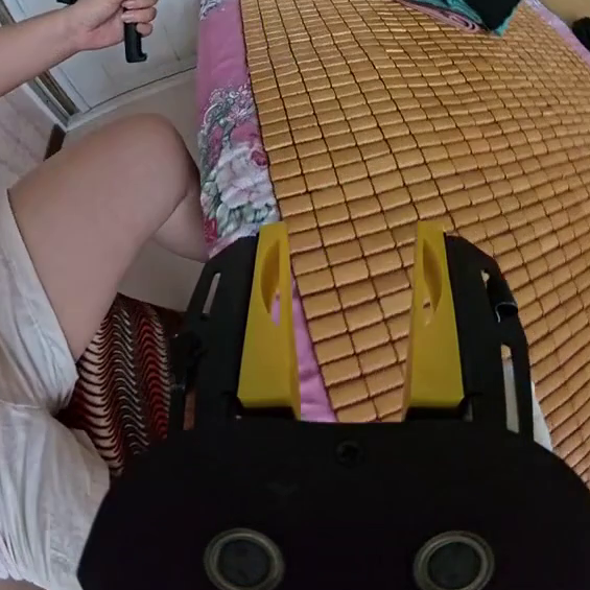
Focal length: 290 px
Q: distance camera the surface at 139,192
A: 30.2 centimeters
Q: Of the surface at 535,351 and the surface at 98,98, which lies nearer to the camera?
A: the surface at 535,351
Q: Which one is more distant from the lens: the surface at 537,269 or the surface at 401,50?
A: the surface at 401,50
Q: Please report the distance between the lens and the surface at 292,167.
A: 31.1 centimeters
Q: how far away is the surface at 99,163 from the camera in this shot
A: 26.9 centimeters
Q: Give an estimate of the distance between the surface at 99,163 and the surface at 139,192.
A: 5.7 centimeters
